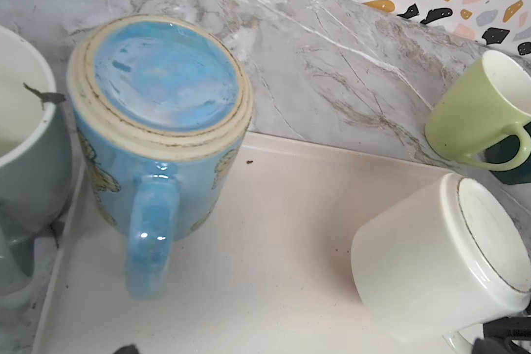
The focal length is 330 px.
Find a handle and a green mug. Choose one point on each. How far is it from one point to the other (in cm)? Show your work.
Handle: pixel (154, 215), depth ≈ 14.4 cm
Green mug: pixel (493, 101), depth ≈ 32.6 cm
Gap in the image plane ≈ 26.4 cm
Depth gap = 32.6 − 14.4 = 18.2 cm
Straight-line distance = √(gap in the image plane² + depth gap²) = √(26.4² + 18.2²) = 32.1 cm
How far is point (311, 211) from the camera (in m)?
0.29
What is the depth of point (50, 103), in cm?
14.4
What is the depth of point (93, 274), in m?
0.21
